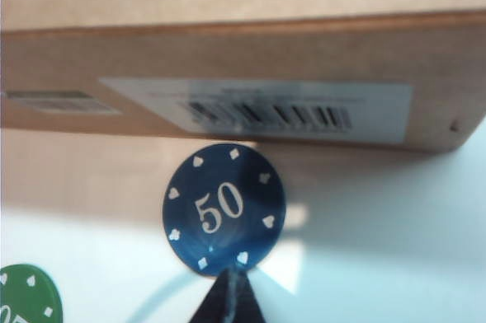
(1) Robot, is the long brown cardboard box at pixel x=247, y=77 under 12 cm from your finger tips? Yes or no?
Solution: Yes.
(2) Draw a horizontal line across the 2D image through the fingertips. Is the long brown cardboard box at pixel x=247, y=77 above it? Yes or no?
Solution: Yes.
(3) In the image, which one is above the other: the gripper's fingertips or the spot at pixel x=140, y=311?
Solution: The gripper's fingertips.
